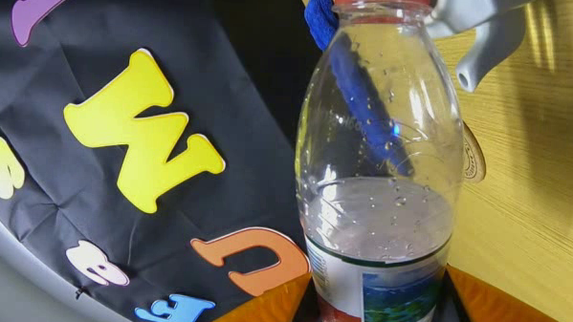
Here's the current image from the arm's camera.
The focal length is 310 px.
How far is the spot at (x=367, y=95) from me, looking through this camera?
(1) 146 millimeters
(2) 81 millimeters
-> (2) 81 millimeters
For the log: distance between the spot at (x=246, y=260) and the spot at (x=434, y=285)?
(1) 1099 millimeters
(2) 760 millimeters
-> (2) 760 millimeters
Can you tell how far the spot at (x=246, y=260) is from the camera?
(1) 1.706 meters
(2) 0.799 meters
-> (2) 0.799 meters
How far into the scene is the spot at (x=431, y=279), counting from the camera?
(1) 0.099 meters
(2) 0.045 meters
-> (1) 0.099 meters
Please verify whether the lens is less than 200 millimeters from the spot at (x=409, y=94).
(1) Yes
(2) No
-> (1) Yes
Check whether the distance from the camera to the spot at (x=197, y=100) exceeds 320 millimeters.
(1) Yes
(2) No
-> (1) Yes
